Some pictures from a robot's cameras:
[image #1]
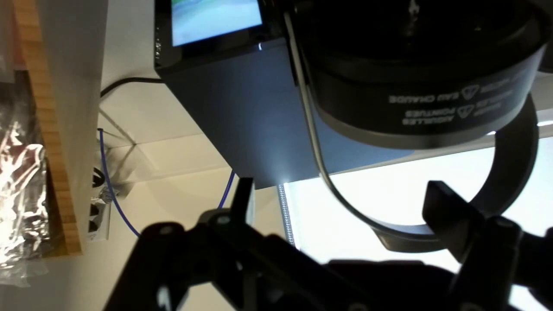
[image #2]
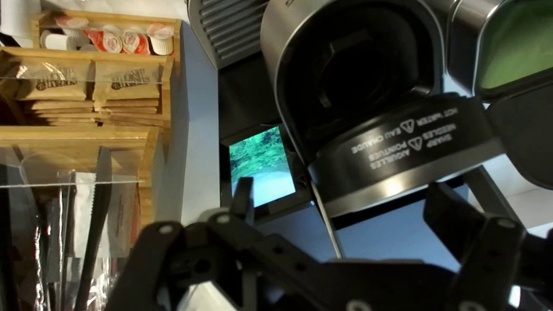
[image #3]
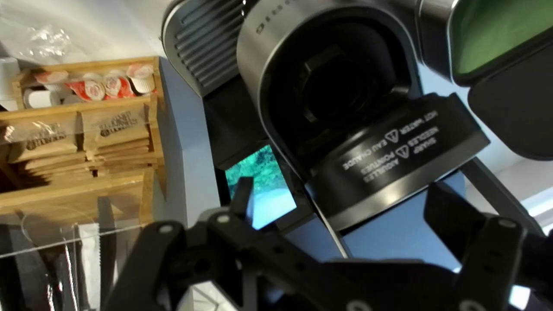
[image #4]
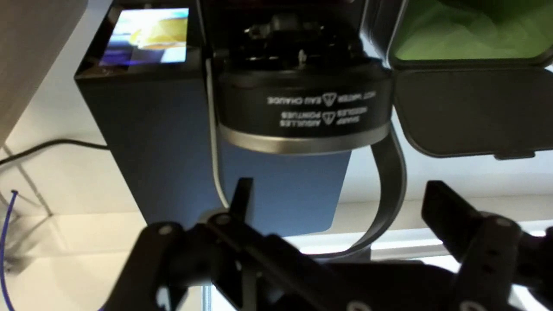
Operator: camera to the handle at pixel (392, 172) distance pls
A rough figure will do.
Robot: 207 mm
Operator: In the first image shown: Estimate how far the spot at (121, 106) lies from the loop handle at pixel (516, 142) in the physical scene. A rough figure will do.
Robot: 710 mm
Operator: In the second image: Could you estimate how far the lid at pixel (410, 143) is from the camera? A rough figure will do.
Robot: 133 mm
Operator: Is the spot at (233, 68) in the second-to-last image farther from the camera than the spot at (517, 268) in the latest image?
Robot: yep
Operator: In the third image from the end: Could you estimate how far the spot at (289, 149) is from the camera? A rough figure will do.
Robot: 296 mm
